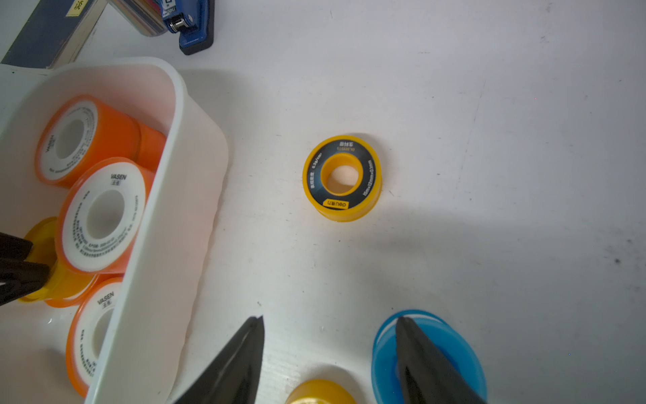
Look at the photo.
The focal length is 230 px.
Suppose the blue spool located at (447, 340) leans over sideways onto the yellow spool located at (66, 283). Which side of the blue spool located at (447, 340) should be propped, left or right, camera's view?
left
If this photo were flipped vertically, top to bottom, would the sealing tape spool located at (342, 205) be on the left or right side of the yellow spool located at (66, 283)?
right
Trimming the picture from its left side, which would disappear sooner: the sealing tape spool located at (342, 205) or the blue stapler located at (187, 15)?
the blue stapler
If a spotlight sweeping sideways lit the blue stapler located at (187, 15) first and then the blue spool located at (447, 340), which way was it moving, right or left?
right
